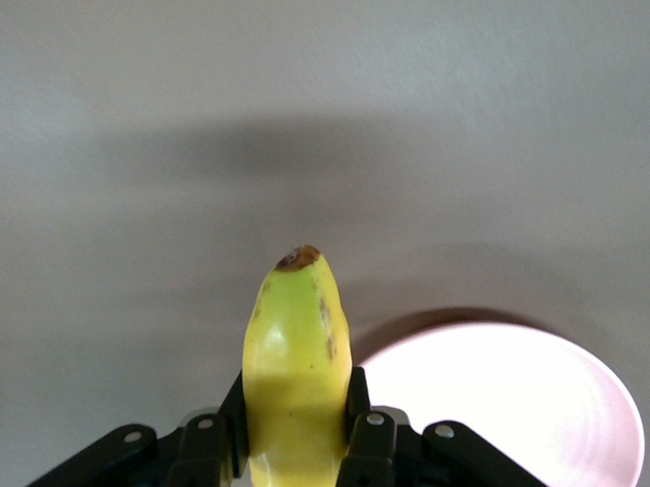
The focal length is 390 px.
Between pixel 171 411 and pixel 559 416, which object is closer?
pixel 559 416

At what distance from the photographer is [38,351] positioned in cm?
27.9

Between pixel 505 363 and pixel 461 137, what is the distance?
14.4 centimetres

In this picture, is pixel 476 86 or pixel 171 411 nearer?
pixel 476 86

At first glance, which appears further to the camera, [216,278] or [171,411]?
[171,411]

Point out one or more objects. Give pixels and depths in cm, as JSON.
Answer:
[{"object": "pink plate", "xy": [528, 407], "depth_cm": 25.9}]

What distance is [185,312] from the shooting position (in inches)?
10.24

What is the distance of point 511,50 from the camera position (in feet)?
0.650

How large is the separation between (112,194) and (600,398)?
330 millimetres

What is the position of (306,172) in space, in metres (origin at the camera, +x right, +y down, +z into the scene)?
(-0.012, -0.041, 0.225)

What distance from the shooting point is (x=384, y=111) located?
21.2 centimetres

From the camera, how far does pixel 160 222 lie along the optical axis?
24.1 centimetres

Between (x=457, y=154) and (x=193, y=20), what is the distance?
0.158m

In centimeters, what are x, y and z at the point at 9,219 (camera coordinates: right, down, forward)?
(-20.2, -1.6, 24.7)

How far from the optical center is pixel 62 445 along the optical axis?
0.307 meters

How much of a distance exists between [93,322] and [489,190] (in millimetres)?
269

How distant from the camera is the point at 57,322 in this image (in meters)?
0.270

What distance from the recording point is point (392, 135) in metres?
0.215
